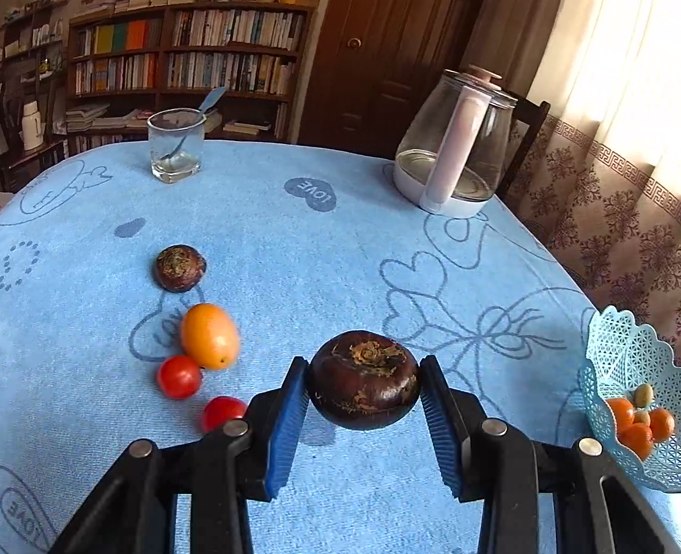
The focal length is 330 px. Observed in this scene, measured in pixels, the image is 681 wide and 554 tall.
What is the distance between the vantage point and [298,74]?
1517 mm

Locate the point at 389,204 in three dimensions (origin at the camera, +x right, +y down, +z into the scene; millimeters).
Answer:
(61, -92, 408)

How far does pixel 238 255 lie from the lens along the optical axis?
0.279 metres

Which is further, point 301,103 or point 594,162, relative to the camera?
point 301,103

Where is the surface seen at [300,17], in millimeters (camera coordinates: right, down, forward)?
(-235, -1317, 1295)

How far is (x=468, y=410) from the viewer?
8.3 centimetres

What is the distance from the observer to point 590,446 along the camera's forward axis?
57 millimetres

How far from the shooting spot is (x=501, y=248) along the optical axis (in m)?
0.385

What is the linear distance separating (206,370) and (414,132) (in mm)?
396

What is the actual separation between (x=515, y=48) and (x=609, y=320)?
1518 mm

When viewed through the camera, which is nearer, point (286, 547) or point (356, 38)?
point (286, 547)

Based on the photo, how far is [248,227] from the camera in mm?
311

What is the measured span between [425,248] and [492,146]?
0.181 m

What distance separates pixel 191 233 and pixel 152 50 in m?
1.861

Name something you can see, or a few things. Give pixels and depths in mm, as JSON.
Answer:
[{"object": "cherry tomato", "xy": [179, 376], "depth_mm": 168}, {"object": "held dark fruit", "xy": [364, 380], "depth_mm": 102}, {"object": "tablecloth", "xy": [313, 248], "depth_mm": 307}]

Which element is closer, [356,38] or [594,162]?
[594,162]

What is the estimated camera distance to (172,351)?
0.650ft

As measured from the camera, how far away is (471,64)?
131.4cm
